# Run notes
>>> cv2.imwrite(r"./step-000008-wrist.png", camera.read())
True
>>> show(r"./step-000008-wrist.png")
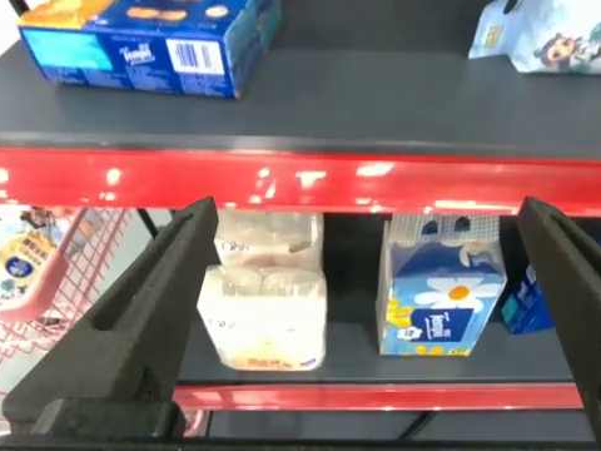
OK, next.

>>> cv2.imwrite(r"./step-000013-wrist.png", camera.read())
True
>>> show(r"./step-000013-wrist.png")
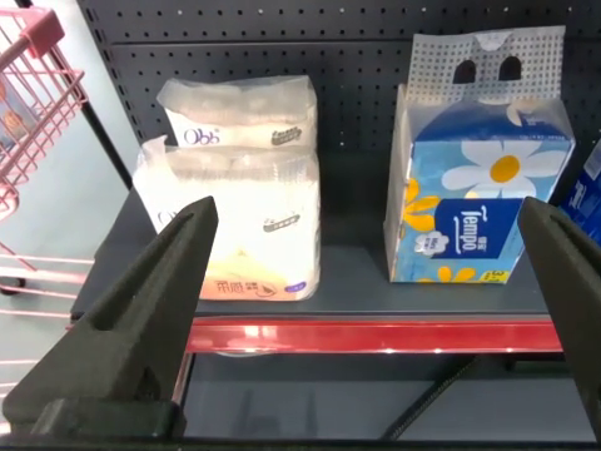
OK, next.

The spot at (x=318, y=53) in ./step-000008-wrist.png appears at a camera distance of 38 cm.
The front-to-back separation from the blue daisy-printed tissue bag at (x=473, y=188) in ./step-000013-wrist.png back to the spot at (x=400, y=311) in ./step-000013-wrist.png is 9 cm.
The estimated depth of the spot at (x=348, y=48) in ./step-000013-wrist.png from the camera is 52 cm.
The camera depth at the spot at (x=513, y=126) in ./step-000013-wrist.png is 33 cm.
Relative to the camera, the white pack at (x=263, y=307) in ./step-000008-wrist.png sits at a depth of 52 cm.
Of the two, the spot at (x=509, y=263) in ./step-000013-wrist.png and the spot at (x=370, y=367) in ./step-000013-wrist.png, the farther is the spot at (x=370, y=367) in ./step-000013-wrist.png.
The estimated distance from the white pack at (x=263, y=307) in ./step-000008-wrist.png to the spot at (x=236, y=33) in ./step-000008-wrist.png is 32 cm.
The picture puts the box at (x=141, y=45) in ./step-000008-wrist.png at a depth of 31 cm.
